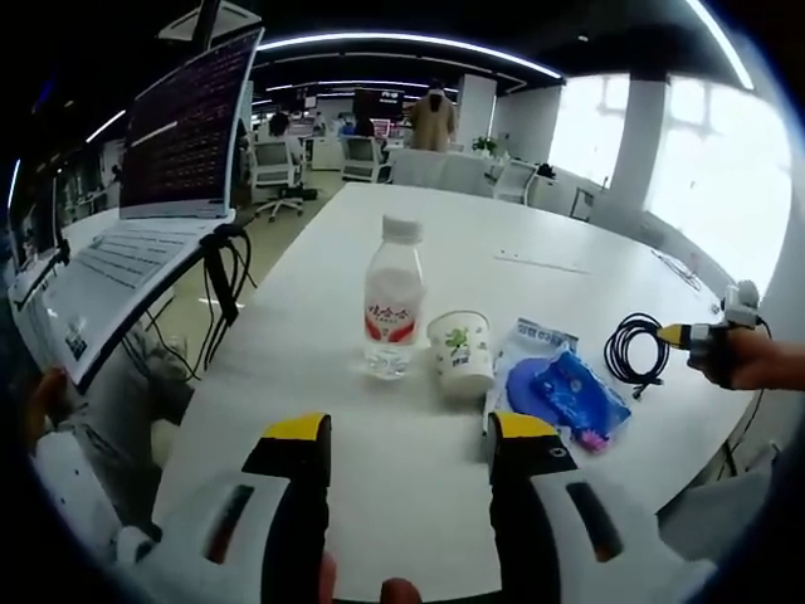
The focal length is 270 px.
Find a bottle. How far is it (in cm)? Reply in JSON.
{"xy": [395, 286], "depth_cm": 20.9}
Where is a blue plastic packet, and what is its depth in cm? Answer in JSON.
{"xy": [585, 403], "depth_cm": 24.4}
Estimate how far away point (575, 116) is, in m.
2.851
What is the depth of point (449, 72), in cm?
438.8
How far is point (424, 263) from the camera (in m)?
0.501
